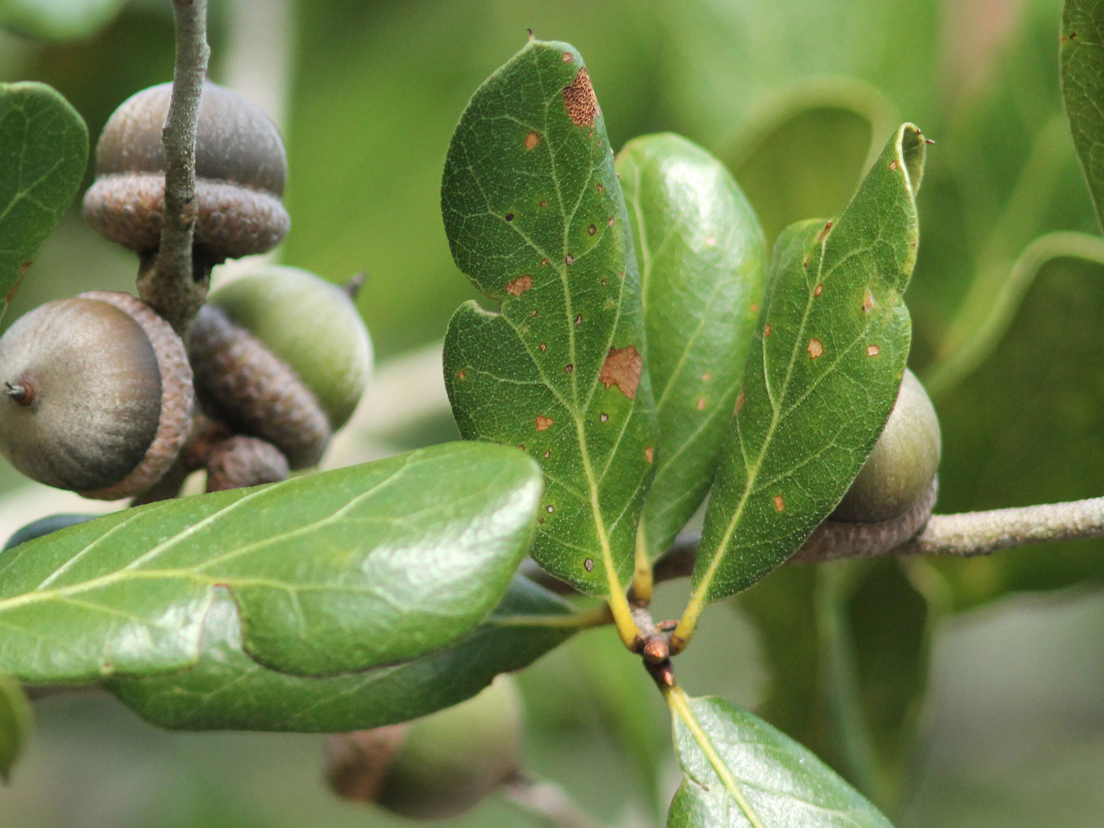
Along the camera's viewing axis, the acorn at (90, 396) is 118 mm out.
Seen from the camera, the leaf with brown spot at (546, 318) lies at a depth of 115 mm.
The distance between the lens and the green leaf at (257, 564) is 103 mm.
